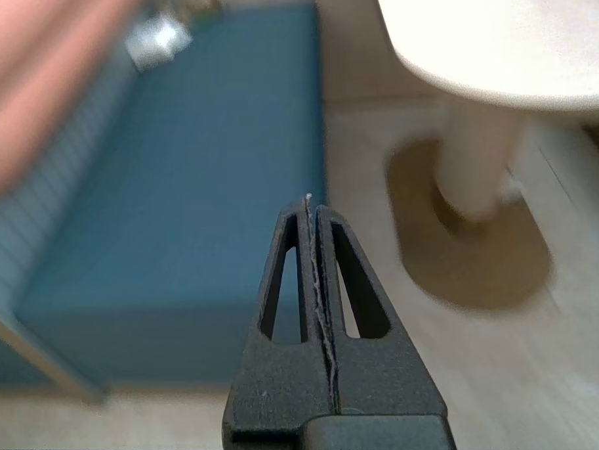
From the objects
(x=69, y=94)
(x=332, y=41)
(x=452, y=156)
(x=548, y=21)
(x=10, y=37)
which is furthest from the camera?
(x=332, y=41)

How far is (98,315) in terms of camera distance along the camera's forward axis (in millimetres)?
673

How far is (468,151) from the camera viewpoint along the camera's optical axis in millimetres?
1059

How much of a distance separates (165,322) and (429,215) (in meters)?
0.877

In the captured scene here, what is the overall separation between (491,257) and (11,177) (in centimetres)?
112.1

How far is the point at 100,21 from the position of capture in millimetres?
886

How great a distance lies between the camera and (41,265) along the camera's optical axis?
70.5cm

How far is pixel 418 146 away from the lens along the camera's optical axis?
1514 millimetres

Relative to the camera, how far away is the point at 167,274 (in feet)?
2.207

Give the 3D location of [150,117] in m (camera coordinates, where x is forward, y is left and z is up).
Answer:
(0.979, 0.351, 0.251)

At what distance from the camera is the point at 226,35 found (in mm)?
1229

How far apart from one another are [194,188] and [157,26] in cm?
72.8

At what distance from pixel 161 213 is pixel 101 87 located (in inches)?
16.50

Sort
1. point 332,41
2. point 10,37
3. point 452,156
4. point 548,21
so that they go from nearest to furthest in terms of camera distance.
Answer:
point 548,21 → point 10,37 → point 452,156 → point 332,41

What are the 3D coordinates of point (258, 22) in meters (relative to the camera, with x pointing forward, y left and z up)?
(1.268, 0.124, 0.602)

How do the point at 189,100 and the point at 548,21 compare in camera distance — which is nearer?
the point at 548,21

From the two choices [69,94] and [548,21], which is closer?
[548,21]

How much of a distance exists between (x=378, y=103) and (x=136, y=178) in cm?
114.6

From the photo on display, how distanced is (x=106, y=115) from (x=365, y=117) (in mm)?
986

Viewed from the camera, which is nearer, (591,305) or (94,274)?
(94,274)

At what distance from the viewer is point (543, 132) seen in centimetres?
151.7

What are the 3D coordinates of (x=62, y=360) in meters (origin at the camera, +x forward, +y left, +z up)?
(0.779, 0.454, -0.260)

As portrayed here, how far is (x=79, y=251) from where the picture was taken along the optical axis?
71.7 cm
